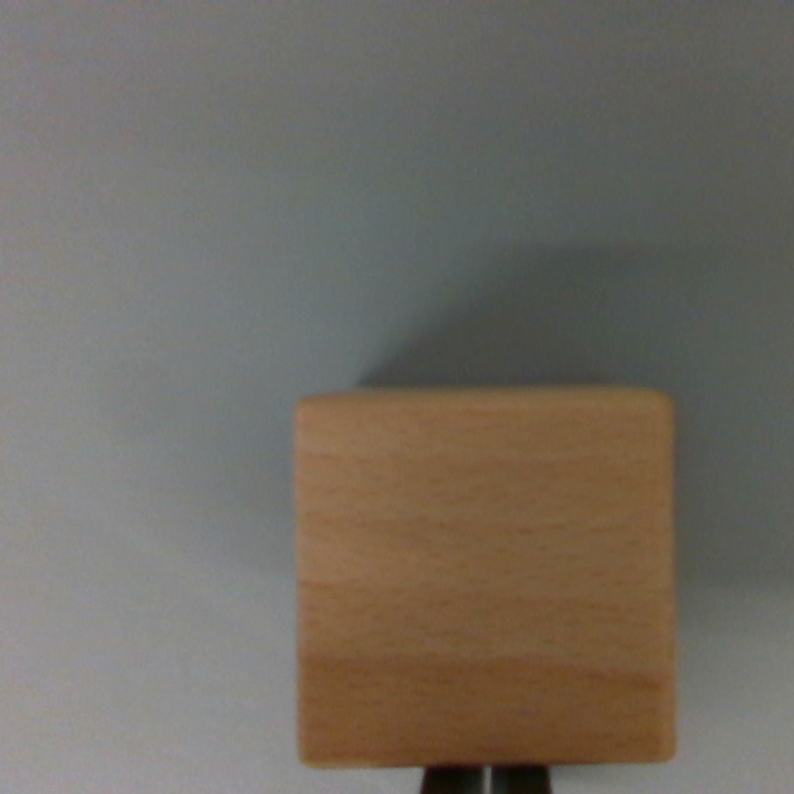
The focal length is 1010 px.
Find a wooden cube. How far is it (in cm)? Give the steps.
Pixel: (487, 578)
Edges: (299, 578), (674, 574)
Apparent size = √((674 − 299)² + (578 − 574)²) = 375 px
Physical size ≈ 4.4 cm
Depth = focal length × physical size / apparent size = 1010 × 4.4 / 375 = 11.9 cm
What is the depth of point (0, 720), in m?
0.162
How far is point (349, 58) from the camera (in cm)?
15.5
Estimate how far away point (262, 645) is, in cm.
16.1
